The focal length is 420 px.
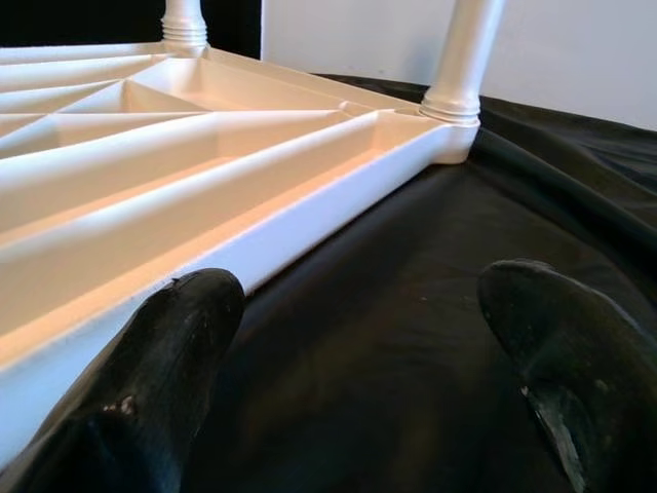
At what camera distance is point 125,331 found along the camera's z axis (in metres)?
0.07

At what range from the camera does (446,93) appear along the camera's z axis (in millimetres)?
303

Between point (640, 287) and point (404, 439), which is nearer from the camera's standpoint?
point (404, 439)

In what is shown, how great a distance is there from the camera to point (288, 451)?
12.3 centimetres

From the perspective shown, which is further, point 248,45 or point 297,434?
point 248,45

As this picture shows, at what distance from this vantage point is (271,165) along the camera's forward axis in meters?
0.21

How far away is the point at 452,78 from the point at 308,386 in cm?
24.8

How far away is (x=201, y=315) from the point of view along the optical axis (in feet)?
0.25

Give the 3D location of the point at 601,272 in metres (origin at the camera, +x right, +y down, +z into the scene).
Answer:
(0.150, 0.017, 0.228)

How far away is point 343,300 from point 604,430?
0.13 metres

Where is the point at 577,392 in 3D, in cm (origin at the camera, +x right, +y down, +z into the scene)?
(4.1, 2.5, 6.8)

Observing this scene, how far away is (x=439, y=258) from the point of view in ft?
0.73

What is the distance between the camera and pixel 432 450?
12.8cm

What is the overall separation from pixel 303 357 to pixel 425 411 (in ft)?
0.15

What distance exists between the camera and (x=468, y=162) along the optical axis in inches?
13.77

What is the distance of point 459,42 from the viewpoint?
289mm

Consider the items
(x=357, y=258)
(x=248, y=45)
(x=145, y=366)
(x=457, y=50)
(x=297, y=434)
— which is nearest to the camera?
(x=145, y=366)

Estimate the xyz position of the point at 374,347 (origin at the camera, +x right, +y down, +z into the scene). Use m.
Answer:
(0.018, 0.041, 0.162)

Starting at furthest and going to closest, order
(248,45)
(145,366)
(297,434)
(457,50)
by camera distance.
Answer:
(248,45), (457,50), (297,434), (145,366)

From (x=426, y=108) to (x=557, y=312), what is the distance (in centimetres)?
26.8

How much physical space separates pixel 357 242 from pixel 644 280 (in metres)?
0.16

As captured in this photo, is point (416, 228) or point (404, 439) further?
point (416, 228)

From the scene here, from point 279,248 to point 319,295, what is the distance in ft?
0.09
